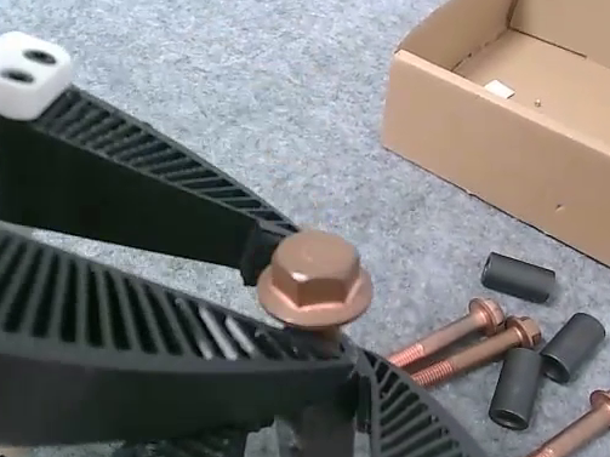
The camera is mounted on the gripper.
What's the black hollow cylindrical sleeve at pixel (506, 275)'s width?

0.7 in

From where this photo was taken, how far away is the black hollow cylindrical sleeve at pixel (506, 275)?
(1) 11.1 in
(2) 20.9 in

(1)

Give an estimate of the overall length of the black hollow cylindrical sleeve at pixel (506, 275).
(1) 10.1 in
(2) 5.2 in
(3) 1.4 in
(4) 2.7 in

(3)

